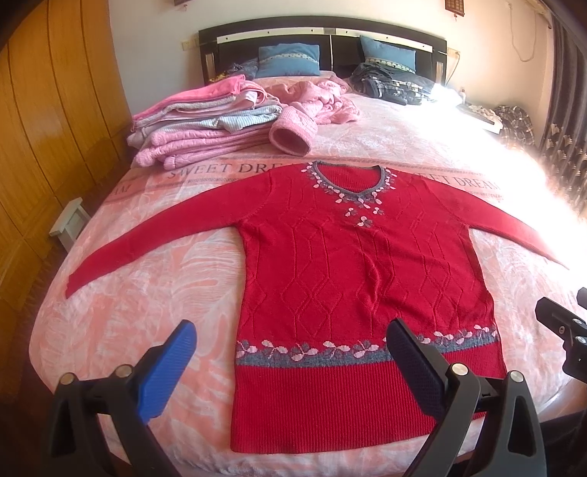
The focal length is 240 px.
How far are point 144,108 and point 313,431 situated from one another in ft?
8.079

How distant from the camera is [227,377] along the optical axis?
0.794 feet

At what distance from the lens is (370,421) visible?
195 millimetres

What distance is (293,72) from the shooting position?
3.988 ft

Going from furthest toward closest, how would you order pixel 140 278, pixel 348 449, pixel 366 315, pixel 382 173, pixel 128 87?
pixel 128 87, pixel 382 173, pixel 140 278, pixel 366 315, pixel 348 449

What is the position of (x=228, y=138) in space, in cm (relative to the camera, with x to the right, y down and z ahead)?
(-18.0, -28.3, 60.3)

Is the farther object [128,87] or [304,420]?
[128,87]

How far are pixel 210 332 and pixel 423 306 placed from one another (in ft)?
0.987

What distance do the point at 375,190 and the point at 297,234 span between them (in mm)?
202

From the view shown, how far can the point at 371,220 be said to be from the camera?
41.0 centimetres

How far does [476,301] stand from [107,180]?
7.073 ft

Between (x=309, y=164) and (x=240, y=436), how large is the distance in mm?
550

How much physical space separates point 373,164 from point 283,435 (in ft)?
1.961

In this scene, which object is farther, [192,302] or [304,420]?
[192,302]

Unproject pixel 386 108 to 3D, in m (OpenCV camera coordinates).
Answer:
(0.460, -0.647, 0.972)

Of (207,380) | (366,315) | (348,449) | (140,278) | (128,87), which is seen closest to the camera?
(348,449)

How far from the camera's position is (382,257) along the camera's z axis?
1.168 feet

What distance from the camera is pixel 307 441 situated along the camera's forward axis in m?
0.184

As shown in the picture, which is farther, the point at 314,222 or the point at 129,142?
the point at 129,142

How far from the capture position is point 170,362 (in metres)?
0.077

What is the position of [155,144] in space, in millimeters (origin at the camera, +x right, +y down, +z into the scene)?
(-369, -260, 522)

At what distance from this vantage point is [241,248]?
0.386 metres

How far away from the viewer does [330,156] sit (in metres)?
0.597
